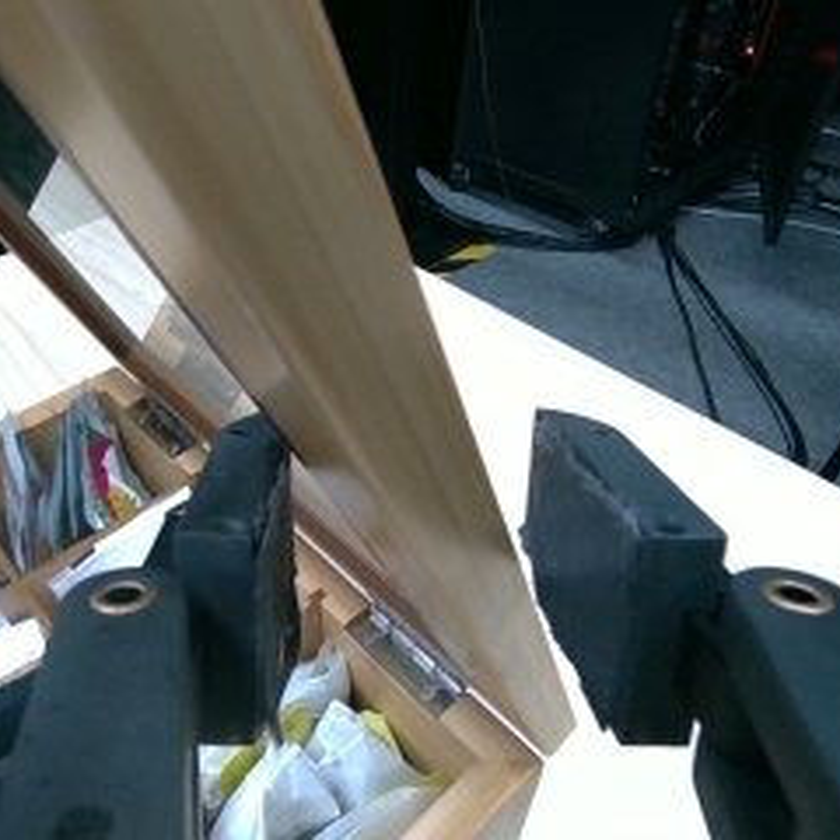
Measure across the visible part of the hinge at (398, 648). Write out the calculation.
Actual size ≈ 3.6 cm
Edge pixels: (365, 615), (452, 702)
Apparent size = √((452 − 365)² + (702 − 615)²) = 123 px
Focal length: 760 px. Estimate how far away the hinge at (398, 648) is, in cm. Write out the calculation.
Depth = focal length × actual size / apparent size = 760 × 3.6 / 123 = 22.2 cm
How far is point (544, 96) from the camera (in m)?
1.594
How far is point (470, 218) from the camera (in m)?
1.778
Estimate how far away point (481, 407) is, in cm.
41.5
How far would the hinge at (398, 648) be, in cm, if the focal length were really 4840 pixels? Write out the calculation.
Depth = focal length × actual size / apparent size = 4840 × 3.6 / 123 = 141.7 cm
